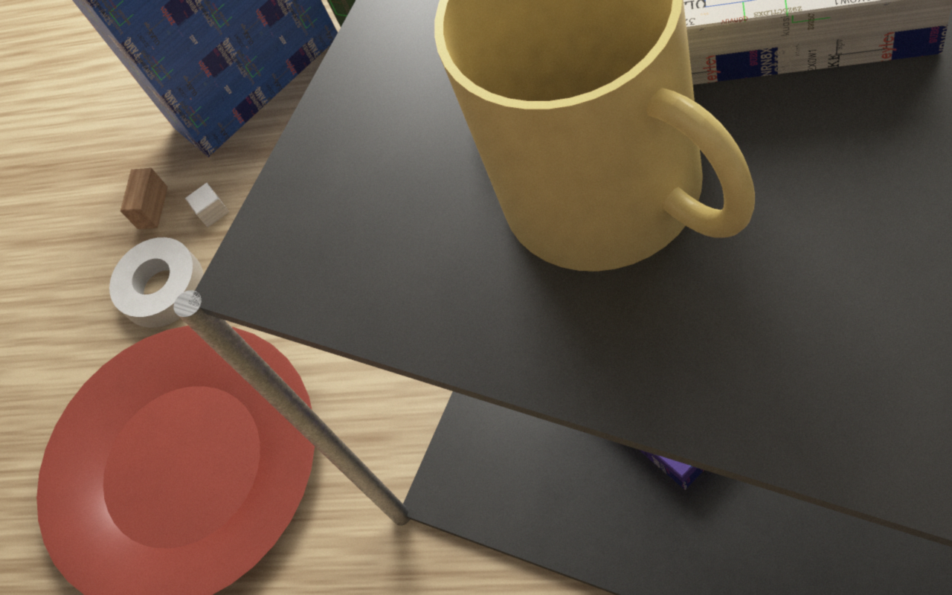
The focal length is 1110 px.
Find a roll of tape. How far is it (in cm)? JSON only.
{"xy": [143, 270], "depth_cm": 87.0}
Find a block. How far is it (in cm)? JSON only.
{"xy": [143, 198], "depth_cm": 88.3}
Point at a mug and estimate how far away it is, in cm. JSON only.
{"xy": [599, 143], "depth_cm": 35.9}
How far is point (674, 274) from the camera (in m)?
0.422
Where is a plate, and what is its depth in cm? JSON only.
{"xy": [170, 471], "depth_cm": 78.9}
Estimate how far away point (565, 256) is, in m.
0.425
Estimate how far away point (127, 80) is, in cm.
99.1
